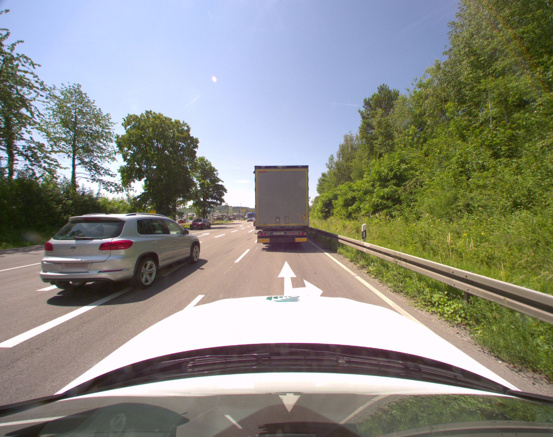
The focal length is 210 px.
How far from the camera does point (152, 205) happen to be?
34428 millimetres

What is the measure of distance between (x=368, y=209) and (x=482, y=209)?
9.50 m

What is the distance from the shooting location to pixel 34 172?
53.7 feet

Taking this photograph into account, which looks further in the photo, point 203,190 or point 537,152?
point 203,190

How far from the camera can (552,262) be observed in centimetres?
428

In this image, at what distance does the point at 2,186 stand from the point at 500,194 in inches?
1224

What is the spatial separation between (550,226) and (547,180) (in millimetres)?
2372

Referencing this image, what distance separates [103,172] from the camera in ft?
83.5

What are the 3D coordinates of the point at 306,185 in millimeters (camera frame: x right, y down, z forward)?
(1226, -1459, 9795)

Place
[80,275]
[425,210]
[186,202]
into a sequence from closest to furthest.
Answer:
[80,275] < [425,210] < [186,202]

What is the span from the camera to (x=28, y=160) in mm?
16602

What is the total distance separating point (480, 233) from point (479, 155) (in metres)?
5.83

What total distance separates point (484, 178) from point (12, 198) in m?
31.0

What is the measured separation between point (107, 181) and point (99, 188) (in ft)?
4.12

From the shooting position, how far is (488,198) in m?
8.12

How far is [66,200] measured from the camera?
21689 mm

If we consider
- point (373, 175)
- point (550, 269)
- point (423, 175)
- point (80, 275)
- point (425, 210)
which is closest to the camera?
point (80, 275)

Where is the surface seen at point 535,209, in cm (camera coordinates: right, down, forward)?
(794, -23, 644)

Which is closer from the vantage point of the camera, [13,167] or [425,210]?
[425,210]

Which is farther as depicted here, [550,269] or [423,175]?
[423,175]

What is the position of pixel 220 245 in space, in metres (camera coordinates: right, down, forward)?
(-3.42, 1.60, 11.80)

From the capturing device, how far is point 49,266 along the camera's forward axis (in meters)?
3.21

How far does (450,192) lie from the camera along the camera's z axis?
9.49m
